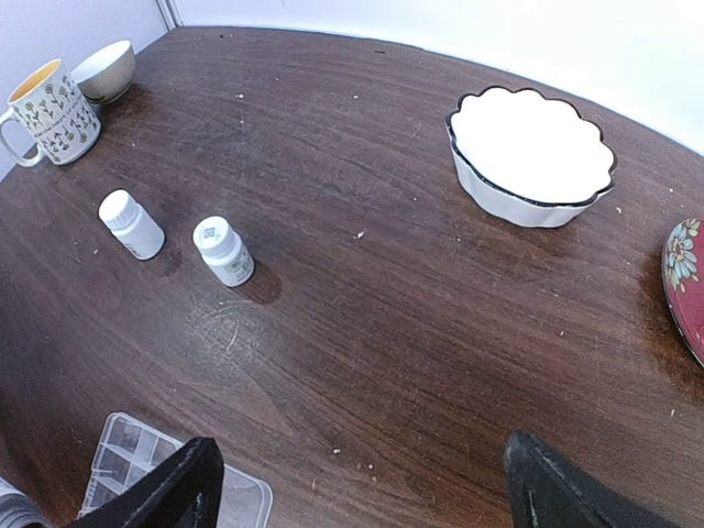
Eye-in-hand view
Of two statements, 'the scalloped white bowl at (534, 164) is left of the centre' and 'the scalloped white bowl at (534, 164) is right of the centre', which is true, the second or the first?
the second

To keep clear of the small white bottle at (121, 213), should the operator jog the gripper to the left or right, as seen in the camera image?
right

